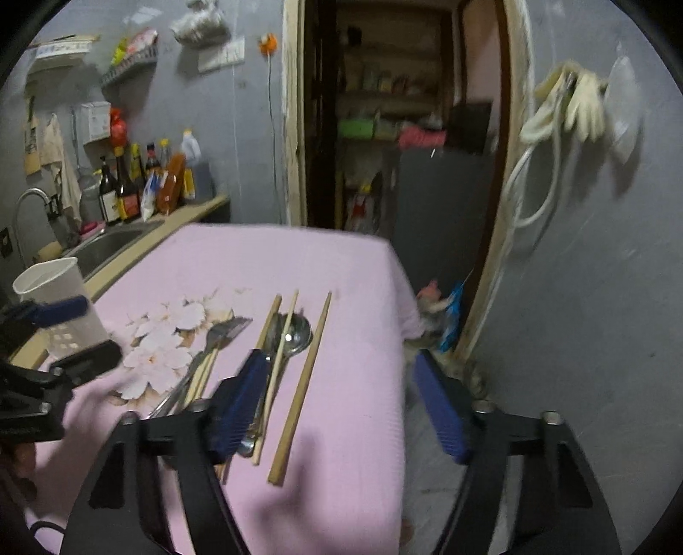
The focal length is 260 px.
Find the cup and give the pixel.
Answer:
(59,281)

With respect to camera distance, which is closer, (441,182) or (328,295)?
(328,295)

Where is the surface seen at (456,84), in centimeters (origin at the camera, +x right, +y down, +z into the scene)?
(82.1, -140.2, 129.3)

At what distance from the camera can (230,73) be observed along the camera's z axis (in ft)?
1.841

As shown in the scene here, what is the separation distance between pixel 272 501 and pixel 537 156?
93.2 centimetres

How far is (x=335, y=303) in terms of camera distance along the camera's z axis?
1.048 ft

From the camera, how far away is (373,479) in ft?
0.484

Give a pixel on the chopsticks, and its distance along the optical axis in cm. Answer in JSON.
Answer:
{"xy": [301, 389], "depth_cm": 20.9}

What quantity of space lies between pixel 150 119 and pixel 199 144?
0.934 feet

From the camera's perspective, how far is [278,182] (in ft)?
2.511

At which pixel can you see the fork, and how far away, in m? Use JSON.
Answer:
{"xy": [222, 337], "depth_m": 0.265}

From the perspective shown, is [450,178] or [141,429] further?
[450,178]

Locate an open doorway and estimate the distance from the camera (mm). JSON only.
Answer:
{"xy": [406, 128], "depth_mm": 1536}

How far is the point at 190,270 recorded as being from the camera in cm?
38.4

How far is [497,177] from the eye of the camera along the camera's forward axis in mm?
740

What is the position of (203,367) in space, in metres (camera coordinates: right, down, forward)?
(-0.136, 0.083, 0.231)

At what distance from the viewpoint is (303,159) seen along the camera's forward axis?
759mm

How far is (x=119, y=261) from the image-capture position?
42.7cm

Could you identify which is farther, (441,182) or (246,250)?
(441,182)

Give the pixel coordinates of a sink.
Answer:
(107, 243)

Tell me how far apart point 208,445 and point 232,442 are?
0.011 meters

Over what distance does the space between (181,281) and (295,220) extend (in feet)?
1.768
